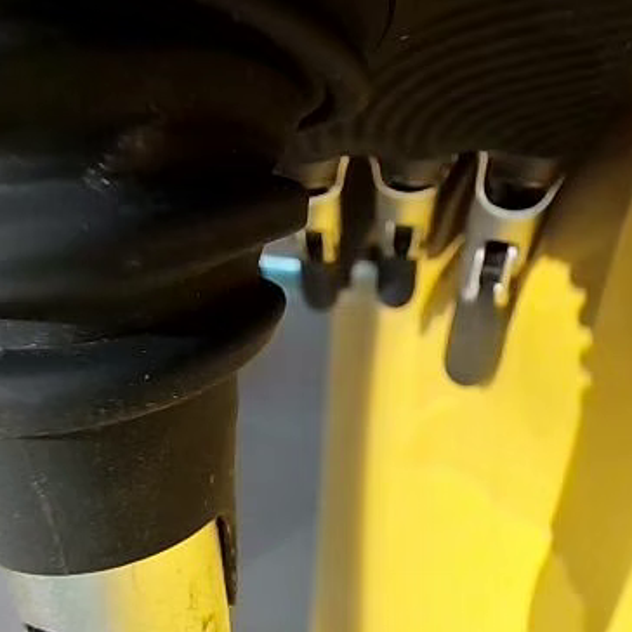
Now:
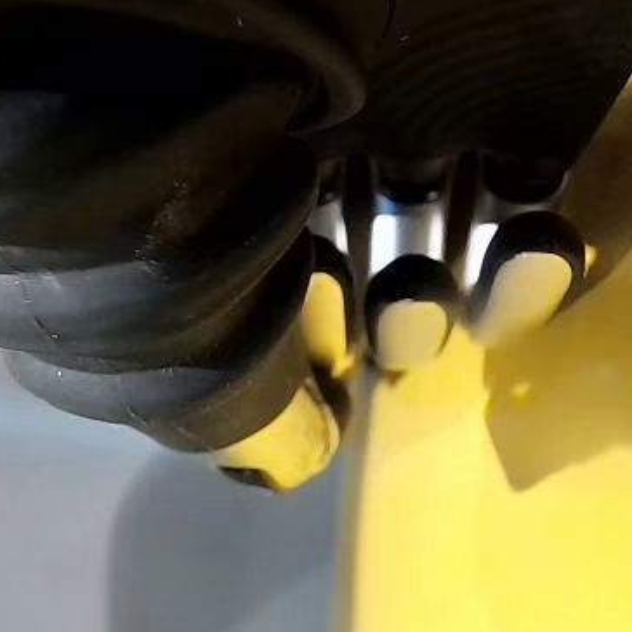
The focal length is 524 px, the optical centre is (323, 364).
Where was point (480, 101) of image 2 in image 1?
on the gripper
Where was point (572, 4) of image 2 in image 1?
on the gripper
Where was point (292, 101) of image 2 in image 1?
on the gripper
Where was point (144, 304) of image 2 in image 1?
on the gripper
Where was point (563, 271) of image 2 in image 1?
moved
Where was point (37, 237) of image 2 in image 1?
on the gripper
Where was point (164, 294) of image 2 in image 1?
on the gripper
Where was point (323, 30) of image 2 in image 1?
on the gripper
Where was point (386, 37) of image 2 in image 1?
on the gripper
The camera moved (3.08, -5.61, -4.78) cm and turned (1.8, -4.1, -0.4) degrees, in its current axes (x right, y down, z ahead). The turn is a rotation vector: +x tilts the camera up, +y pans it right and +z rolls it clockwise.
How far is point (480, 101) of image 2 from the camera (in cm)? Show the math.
Match in image 1: it moves with the camera, so can't triangulate
Depth ≈ 8.1 cm
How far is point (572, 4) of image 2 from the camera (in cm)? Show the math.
Match in image 1: it moves with the camera, so can't triangulate
Depth ≈ 6.7 cm
